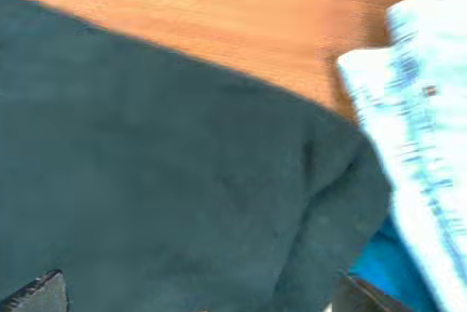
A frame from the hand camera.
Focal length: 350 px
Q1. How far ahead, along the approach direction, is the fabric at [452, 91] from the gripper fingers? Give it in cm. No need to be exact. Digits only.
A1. 21

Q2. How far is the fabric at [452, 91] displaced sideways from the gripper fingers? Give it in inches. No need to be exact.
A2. right by 8

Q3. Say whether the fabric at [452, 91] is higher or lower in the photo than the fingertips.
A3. higher

